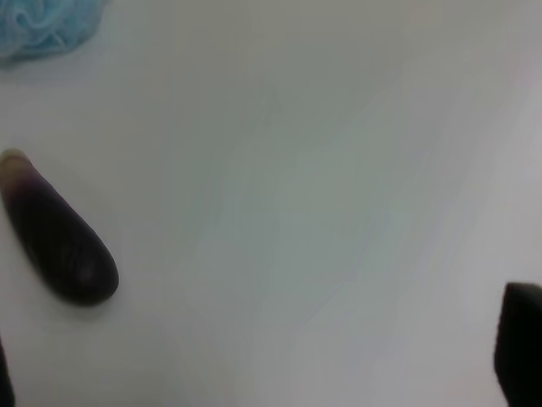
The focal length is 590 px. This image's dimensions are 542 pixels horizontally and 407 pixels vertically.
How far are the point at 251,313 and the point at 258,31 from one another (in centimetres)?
28.9

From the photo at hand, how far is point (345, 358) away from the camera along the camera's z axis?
38.6cm

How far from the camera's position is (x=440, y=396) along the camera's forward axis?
372 millimetres

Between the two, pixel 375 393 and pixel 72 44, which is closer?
pixel 375 393

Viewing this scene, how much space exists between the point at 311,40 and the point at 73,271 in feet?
1.02

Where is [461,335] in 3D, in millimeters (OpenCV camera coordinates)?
(128, 89, 396)

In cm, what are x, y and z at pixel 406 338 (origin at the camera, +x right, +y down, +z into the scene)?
(9.0, 9.0, 39.4)

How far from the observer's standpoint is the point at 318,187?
463mm

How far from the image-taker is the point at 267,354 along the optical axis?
0.39 m

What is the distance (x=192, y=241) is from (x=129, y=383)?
10.8 cm

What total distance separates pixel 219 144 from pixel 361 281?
0.537ft

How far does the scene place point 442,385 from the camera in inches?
14.82

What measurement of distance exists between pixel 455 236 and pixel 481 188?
2.10 inches

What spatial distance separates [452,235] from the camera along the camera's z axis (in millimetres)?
441

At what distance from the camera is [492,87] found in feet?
1.74

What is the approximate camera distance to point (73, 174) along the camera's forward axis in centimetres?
46.6

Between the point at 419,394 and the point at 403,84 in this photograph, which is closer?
the point at 419,394

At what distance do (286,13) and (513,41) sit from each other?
0.22 meters

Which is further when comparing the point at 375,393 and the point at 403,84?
the point at 403,84

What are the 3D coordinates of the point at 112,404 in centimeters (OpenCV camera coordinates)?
(-9.6, 12.3, 36.7)

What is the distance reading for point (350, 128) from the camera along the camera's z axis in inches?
19.65
